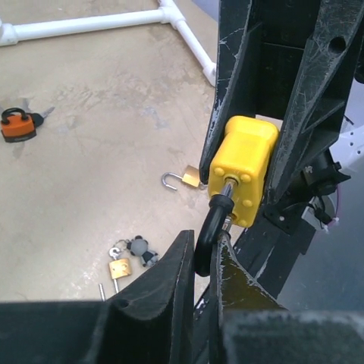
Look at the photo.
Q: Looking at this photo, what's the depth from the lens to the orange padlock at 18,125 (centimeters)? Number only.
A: 48.7
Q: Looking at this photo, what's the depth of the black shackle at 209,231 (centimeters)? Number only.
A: 13.1
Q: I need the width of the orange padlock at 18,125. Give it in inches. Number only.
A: 2.5
